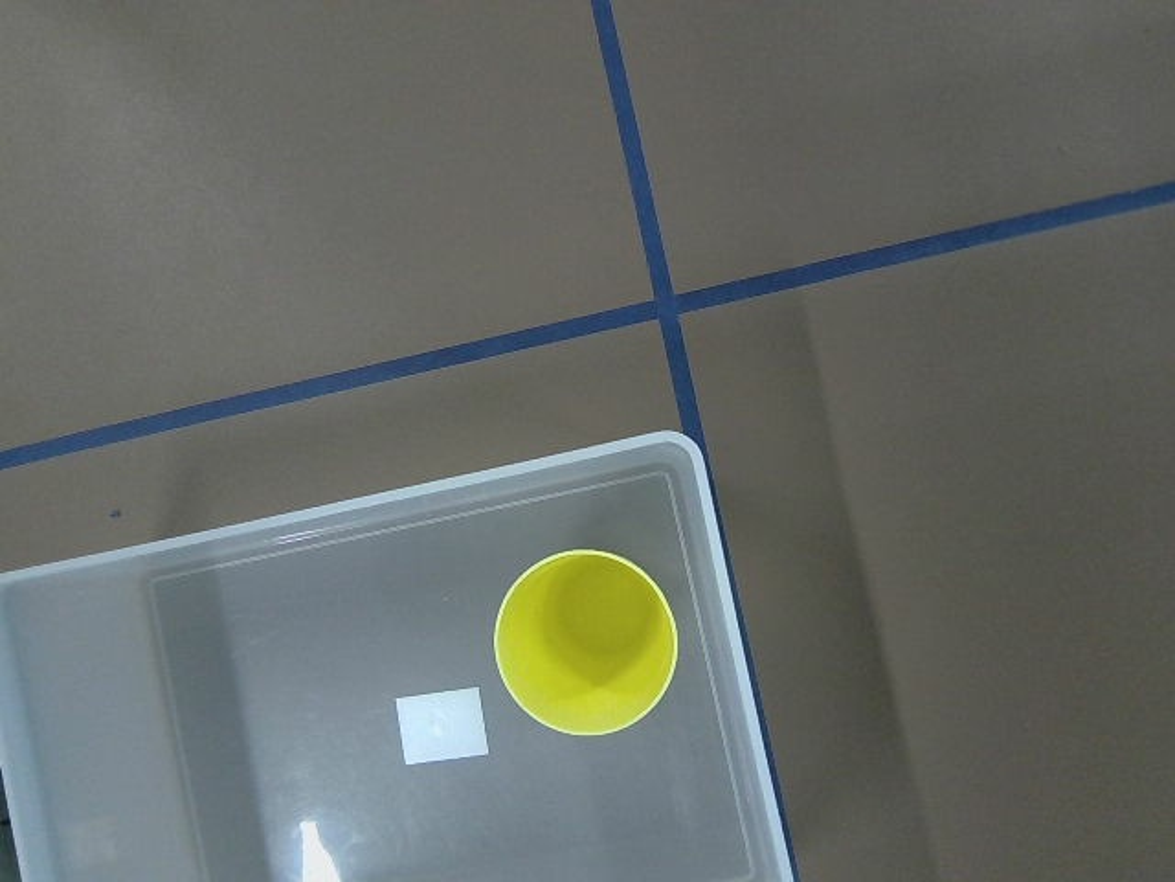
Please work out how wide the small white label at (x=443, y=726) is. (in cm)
Just about 4.3 cm.
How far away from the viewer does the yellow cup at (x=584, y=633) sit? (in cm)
Looks like 43.5 cm.
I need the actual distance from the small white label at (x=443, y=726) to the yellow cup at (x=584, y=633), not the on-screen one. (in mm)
My estimate is 90 mm.
